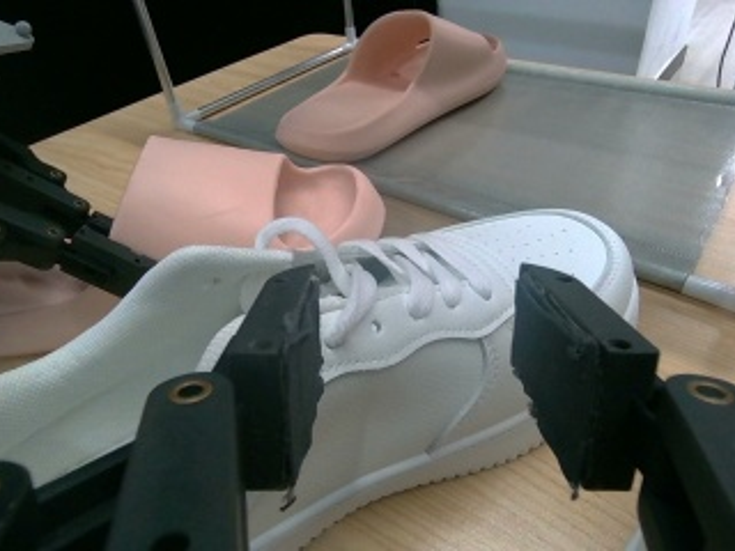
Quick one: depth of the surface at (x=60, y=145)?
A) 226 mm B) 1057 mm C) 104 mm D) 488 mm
D) 488 mm

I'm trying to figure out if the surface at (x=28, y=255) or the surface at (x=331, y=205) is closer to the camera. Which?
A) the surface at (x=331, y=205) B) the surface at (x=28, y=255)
B) the surface at (x=28, y=255)

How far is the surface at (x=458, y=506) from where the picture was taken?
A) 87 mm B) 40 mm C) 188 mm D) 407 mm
C) 188 mm

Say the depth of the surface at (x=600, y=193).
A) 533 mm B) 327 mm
B) 327 mm

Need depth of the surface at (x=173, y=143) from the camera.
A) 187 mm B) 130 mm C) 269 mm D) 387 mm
C) 269 mm

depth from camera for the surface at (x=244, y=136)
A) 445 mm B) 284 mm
A) 445 mm

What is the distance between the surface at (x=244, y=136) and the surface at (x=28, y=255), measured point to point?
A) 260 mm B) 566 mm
A) 260 mm

